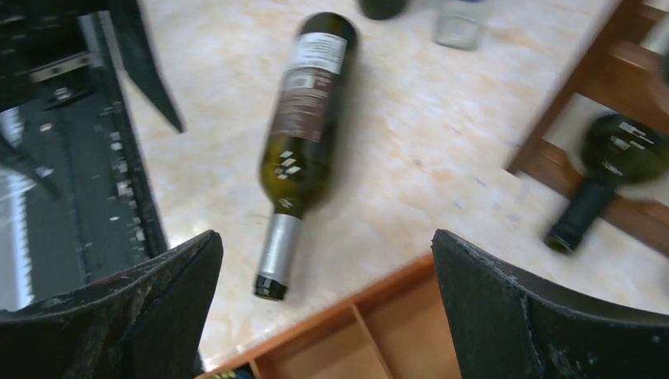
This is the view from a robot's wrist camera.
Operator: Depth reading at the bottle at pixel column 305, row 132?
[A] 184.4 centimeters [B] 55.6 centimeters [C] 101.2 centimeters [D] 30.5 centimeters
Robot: [D] 30.5 centimeters
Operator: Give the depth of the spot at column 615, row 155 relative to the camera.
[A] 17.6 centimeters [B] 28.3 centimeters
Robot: [B] 28.3 centimeters
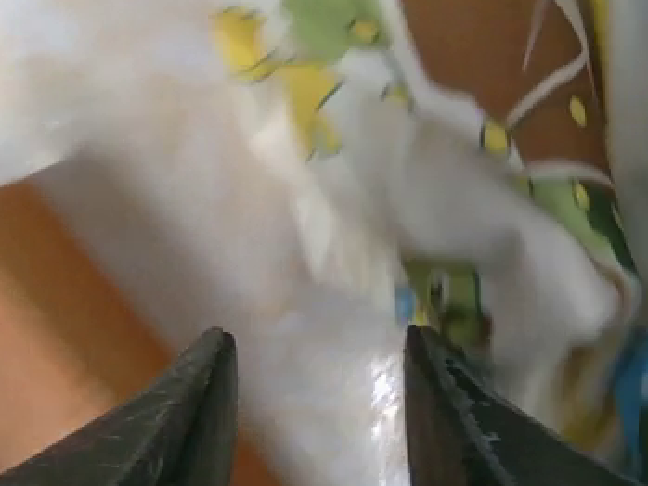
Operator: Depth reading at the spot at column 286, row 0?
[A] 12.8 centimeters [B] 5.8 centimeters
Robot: [A] 12.8 centimeters
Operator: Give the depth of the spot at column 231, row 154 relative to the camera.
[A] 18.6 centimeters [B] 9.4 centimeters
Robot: [A] 18.6 centimeters
